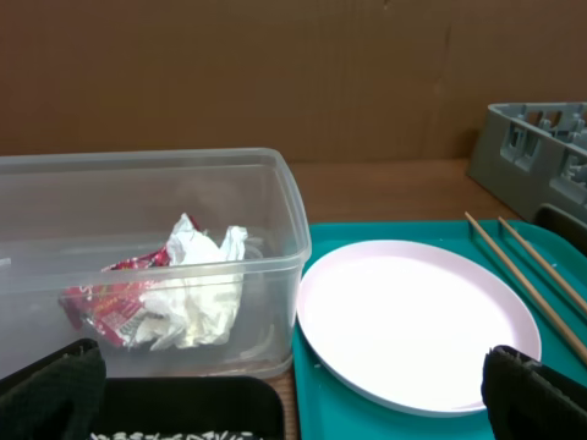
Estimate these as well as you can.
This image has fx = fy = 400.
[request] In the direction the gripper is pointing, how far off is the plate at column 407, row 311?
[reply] It's 19.7 centimetres.
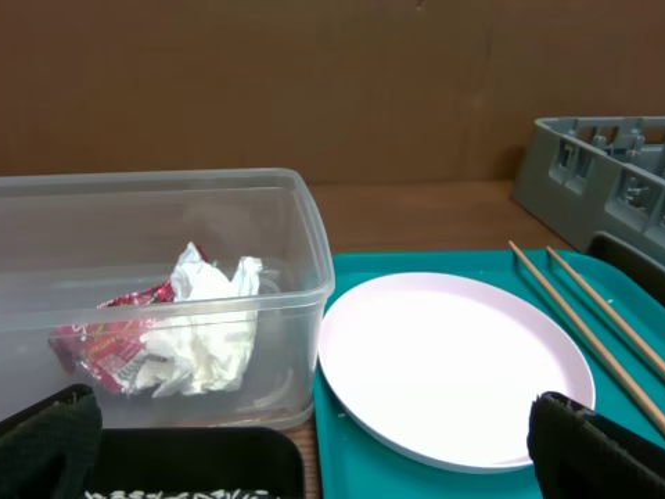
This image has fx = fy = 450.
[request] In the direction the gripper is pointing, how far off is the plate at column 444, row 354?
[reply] It's 19.5 centimetres.
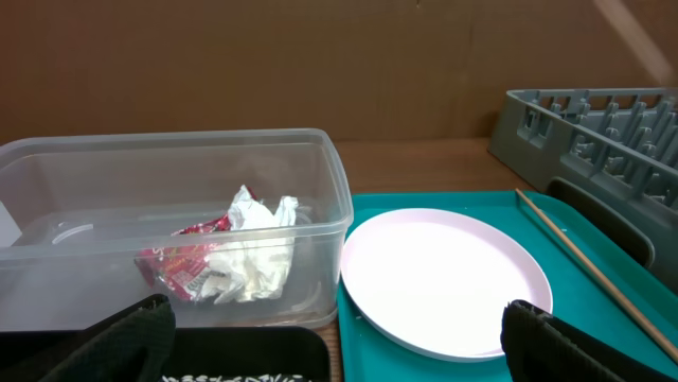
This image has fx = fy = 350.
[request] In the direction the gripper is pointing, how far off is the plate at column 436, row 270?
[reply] It's 19.7 centimetres.
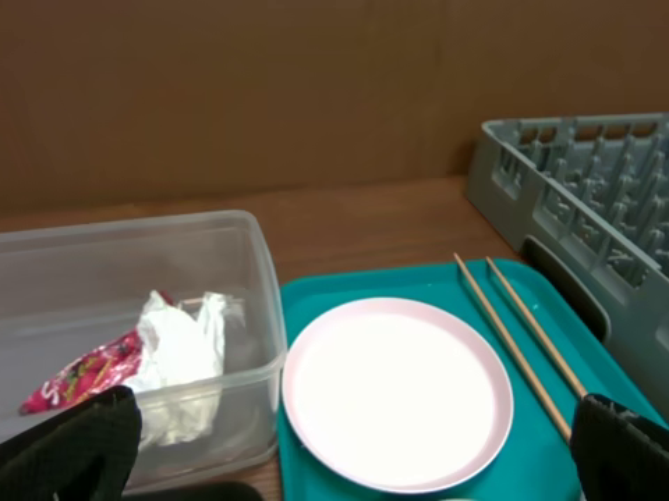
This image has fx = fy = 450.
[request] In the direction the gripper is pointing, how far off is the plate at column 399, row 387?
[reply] It's 22.0 centimetres.
